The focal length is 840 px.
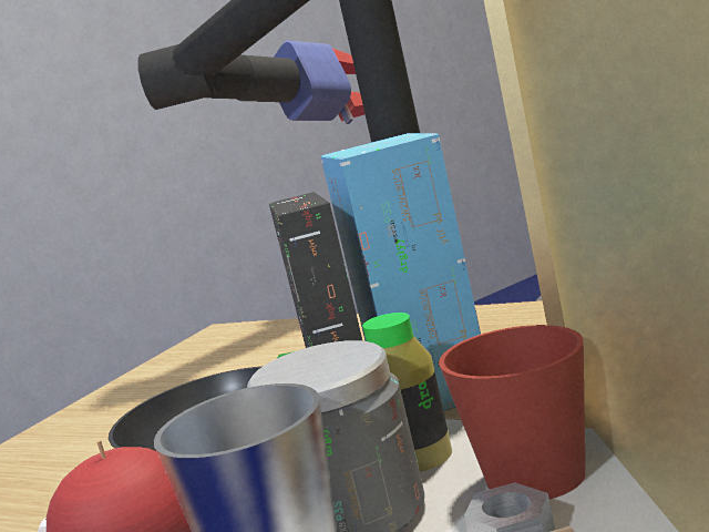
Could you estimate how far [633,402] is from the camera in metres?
0.435

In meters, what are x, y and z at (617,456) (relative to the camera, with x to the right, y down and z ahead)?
(0.151, 0.109, 0.491)

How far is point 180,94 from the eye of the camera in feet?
2.573

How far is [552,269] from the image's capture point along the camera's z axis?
0.539 metres

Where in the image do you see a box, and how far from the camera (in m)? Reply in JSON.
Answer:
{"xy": [403, 239], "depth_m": 0.588}

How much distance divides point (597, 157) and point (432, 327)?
233 millimetres

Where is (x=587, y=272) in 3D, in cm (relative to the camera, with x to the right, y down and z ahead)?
(12.6, 0.3, 46.1)

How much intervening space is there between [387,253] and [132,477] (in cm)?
23.4

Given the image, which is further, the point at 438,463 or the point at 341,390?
the point at 438,463

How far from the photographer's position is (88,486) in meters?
0.441

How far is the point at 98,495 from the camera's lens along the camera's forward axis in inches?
17.13

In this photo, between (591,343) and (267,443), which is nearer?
(267,443)

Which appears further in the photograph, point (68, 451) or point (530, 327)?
point (68, 451)

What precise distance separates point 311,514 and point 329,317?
209 millimetres

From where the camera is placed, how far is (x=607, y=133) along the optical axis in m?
0.376

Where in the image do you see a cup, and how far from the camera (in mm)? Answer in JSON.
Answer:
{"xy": [522, 407], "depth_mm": 445}

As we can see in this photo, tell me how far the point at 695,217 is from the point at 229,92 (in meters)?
0.593

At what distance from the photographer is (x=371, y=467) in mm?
447

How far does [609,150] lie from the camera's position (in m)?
0.378
